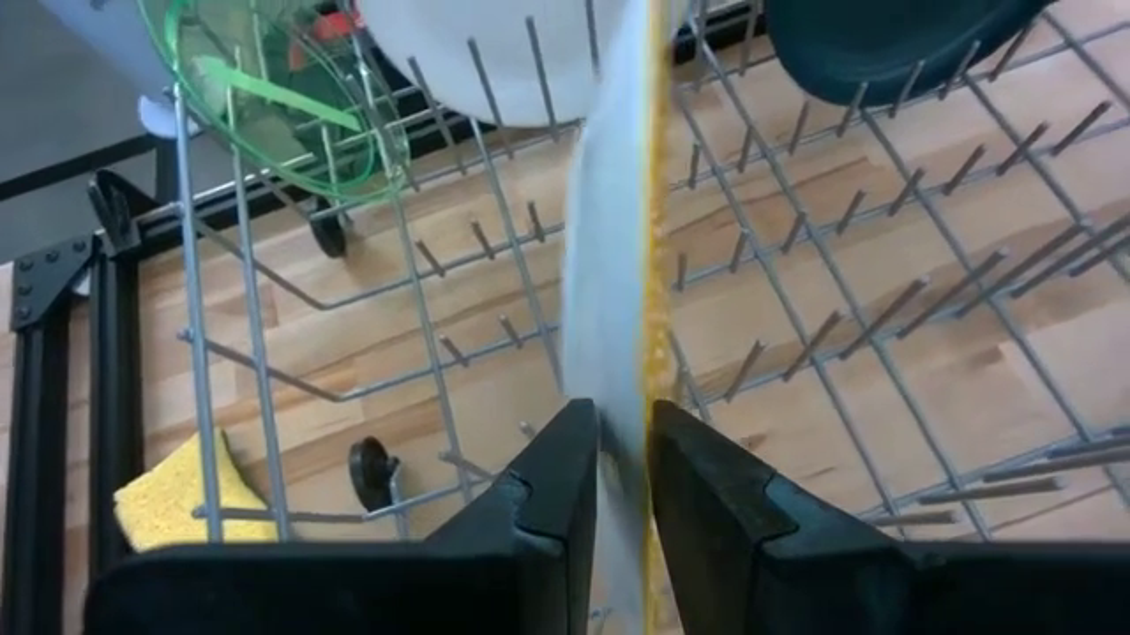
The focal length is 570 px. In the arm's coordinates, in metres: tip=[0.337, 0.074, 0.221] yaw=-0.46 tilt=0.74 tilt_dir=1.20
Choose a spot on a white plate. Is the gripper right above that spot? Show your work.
White plate: at (421, 29)
Going straight down, the gripper lands at: (623, 510)
Error right in the image ≈ -0.103 m
Error up in the image ≈ 0.246 m
Image right, in the arm's axes = (cos(yaw), sin(yaw)) = (cos(-0.46), sin(-0.46)) = (0.896, -0.444)
Image up, in the arm's axes = (-sin(yaw), cos(yaw)) = (0.444, 0.896)
Move = error right × image right + error up × image up = -0.103 × (0.896, -0.444) + 0.246 × (0.444, 0.896) = (0.017, 0.266) m
Goal = tip + move = (0.337, 0.074) + (0.017, 0.266) = (0.354, 0.340) m
Distance to move = √(0.017² + 0.266²) = 0.267 m
Lined up (within 0.02 m)? 0.267 ≥ 0.02, so no
